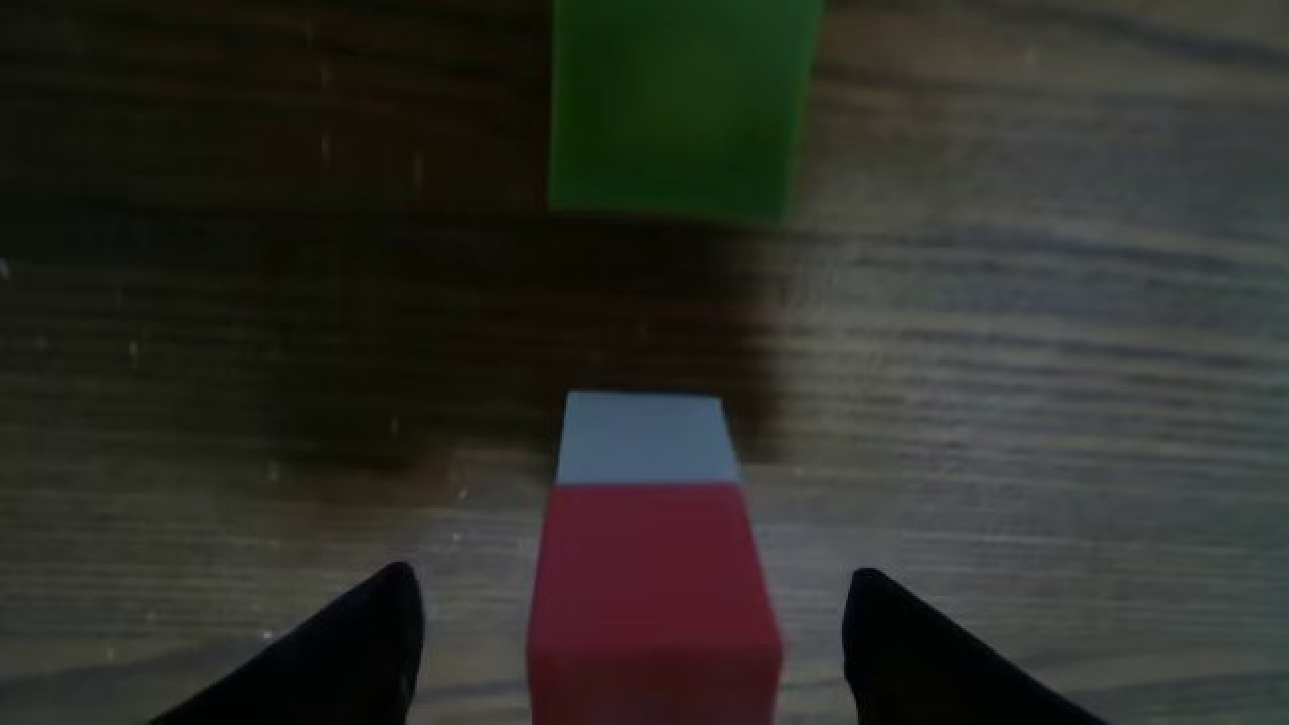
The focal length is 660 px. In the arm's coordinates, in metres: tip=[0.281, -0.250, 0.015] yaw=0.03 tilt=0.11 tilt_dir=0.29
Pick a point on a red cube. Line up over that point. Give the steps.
Red cube: at (655, 625)
Going straight down, the gripper lands at: (626, 499)
Offset right in the image ~ 0.002 m
Offset up in the image ~ 0.022 m (measured parallel to the ground, though from here the point appears below the landing spot)
Image right, in the arm's axes = (cos(yaw), sin(yaw)) = (cos(0.03), sin(0.03)) = (1.000, 0.030)
Image up, in the arm's axes = (-sin(yaw), cos(yaw)) = (-0.030, 1.000)
Move = offset right * image right + offset up * image up = 0.002 * (1.000, 0.030) + 0.022 * (-0.030, 1.000) = (0.001, 0.022) m
Target = tip + move = (0.281, -0.250) + (0.001, 0.022) = (0.282, -0.228) m
Distance to move = sqrt(0.001**2 + 0.022**2) = 0.022 m
Lined up before moving (within 0.02 m)? 0.022 >= 0.02, so no
